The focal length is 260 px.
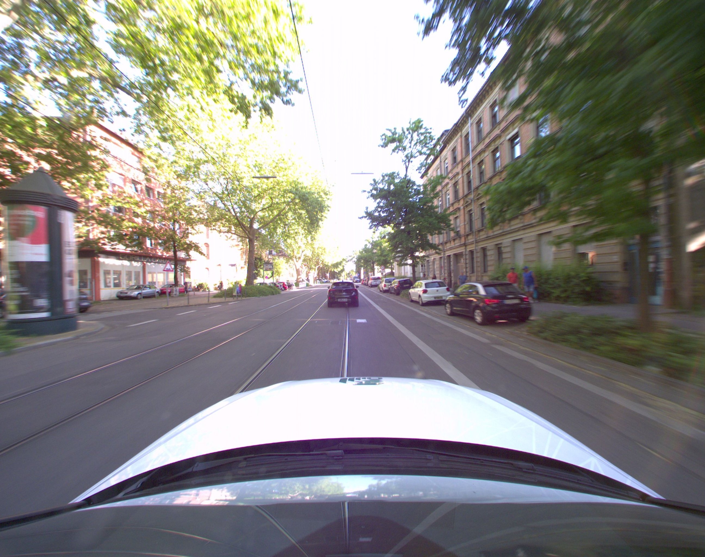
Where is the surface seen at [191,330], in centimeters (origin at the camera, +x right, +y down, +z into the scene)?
(-535, 172, 849)

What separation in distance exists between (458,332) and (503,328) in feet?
5.02

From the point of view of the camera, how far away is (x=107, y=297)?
24659mm

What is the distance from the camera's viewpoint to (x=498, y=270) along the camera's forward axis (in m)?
16.3

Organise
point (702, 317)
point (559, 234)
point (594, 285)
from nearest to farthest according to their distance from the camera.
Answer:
point (559, 234) < point (702, 317) < point (594, 285)

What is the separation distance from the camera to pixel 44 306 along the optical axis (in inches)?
322

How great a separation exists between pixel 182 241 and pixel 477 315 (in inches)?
1332

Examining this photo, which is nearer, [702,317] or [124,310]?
[702,317]

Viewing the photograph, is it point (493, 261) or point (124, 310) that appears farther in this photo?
point (493, 261)

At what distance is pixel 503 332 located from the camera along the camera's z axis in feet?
24.4

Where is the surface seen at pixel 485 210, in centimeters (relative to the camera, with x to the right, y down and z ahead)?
(411, -211, 846)

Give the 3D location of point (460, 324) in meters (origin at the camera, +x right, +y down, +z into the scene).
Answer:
(3.48, 1.61, 8.95)

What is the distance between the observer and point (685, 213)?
28.0 ft

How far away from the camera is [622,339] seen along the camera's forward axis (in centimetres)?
473

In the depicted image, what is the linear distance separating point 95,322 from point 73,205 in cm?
494

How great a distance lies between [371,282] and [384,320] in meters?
34.5

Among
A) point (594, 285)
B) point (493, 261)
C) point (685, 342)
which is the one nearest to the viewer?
point (685, 342)

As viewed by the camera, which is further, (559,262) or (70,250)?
(559,262)

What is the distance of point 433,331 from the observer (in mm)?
7755

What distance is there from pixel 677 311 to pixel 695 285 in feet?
3.63

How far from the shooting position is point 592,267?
33.9 feet

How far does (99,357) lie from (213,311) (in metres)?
8.82

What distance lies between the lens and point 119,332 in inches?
346
